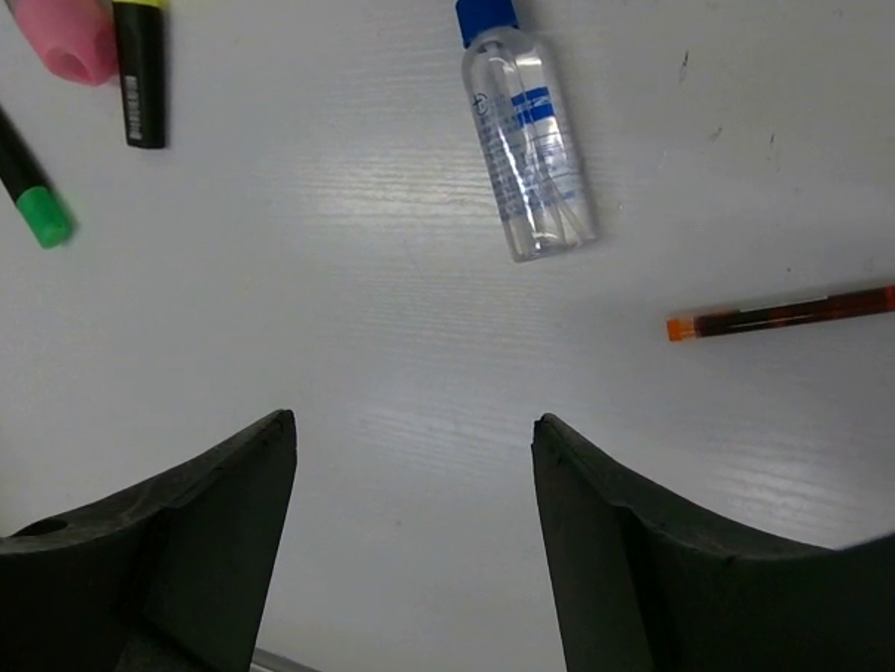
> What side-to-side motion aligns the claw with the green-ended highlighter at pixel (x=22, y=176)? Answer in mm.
Close to 263 millimeters left.
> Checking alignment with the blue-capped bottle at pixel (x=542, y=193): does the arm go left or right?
Confirmed: right.
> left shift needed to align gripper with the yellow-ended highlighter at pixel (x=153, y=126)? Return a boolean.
True
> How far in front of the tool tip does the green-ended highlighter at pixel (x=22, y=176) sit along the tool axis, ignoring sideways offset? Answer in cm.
Approximately 24.3 centimeters.
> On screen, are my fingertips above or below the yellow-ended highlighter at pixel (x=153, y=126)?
The fingertips appear below the yellow-ended highlighter at pixel (x=153, y=126) in the picture.
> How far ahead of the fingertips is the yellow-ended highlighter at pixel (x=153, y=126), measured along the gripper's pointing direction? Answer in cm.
About 22.2 centimeters along the axis.
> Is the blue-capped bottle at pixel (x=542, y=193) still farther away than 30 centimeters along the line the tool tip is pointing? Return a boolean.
False
